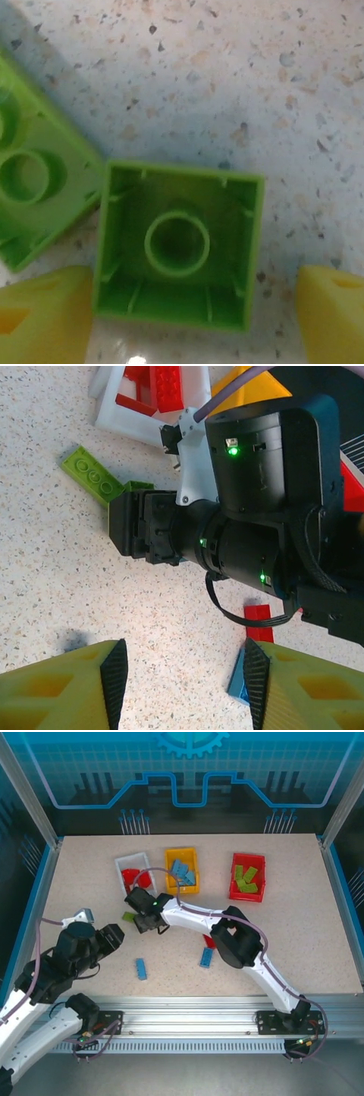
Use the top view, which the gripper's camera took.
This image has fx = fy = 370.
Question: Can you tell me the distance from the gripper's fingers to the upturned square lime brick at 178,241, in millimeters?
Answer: It's 11 millimeters.

